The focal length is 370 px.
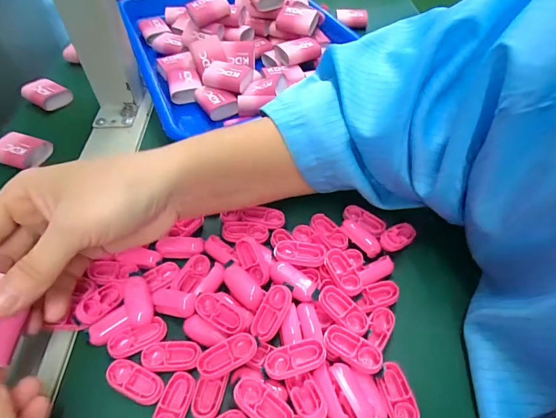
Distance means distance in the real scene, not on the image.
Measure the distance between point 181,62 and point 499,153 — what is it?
33.9 cm

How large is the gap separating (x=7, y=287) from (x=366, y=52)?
262mm

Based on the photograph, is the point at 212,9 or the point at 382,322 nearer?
the point at 382,322

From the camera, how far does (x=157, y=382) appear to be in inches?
8.19

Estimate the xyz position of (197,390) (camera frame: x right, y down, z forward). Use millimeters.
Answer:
(-45, 100, 206)

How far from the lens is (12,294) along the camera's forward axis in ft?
0.586

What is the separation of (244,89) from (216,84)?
0.029 meters

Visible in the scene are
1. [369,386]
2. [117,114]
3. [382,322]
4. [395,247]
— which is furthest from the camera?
[117,114]

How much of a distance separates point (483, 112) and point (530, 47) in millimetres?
39

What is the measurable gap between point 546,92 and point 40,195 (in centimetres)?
25.5

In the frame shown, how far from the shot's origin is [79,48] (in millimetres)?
335

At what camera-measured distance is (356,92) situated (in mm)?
249

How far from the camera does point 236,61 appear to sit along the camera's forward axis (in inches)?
16.40

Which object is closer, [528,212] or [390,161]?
[528,212]

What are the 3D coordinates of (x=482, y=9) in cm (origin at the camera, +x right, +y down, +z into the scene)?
(11.0, -10.7, 19.9)

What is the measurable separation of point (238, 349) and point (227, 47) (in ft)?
1.089

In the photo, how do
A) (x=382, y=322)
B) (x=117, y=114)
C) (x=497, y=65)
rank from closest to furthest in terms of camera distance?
(x=497, y=65), (x=382, y=322), (x=117, y=114)

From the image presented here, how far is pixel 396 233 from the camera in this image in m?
0.269

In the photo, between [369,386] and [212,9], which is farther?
[212,9]

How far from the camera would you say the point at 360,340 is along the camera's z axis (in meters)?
0.214

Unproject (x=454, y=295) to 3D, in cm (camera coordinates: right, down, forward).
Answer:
(12.0, 5.9, 25.5)

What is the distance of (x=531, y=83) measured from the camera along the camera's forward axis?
168 mm

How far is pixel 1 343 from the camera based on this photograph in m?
0.179
